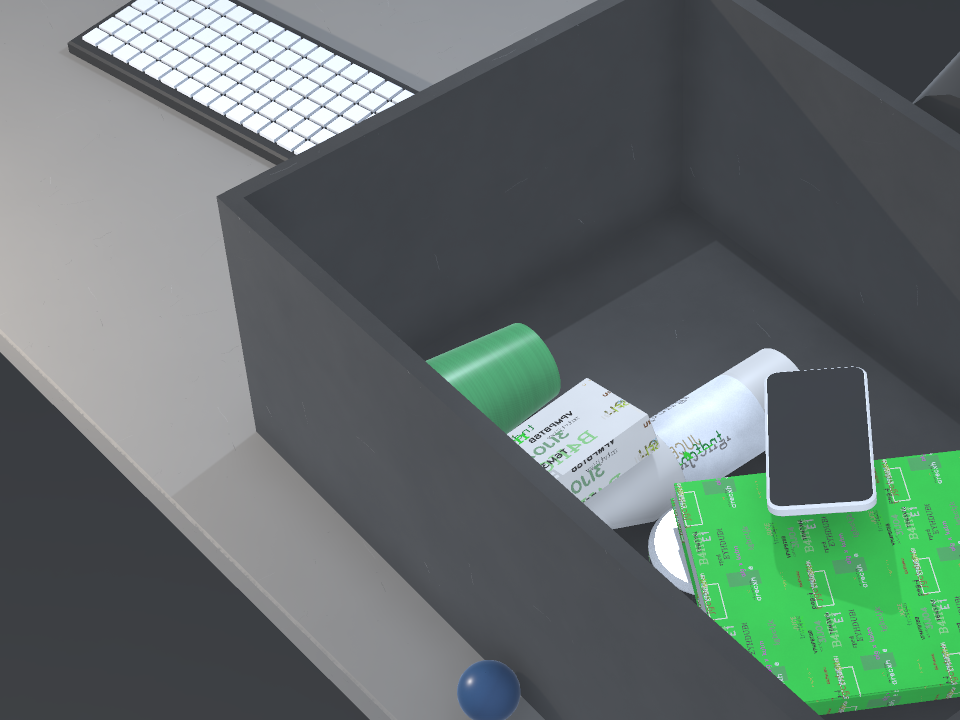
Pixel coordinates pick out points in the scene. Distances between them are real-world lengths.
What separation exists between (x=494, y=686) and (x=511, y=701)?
0.01 metres

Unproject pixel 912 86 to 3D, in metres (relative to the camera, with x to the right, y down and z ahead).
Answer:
(0.557, -0.352, 3.026)

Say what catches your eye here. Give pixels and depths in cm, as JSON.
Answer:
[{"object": "ball", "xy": [488, 691], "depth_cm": 144.8}, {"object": "box", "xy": [587, 438], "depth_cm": 152.5}]

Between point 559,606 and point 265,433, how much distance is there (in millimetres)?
354

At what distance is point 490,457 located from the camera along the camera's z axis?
1.35m

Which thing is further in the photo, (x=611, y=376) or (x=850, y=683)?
(x=611, y=376)

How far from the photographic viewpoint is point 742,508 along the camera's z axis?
150.6 cm

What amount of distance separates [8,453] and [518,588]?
135.3 cm

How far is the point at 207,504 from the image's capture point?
1618 mm

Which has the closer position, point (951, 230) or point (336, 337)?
point (336, 337)

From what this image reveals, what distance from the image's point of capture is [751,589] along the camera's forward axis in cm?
147.2

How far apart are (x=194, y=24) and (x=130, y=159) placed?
0.16 meters

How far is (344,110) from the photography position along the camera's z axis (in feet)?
6.21

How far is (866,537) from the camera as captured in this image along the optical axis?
4.916 ft

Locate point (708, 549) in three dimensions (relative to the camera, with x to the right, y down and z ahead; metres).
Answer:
(0.145, 0.120, 1.487)

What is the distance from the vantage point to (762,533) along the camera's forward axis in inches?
58.90

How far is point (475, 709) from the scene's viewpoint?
4.763 ft

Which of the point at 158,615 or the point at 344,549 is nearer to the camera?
the point at 344,549
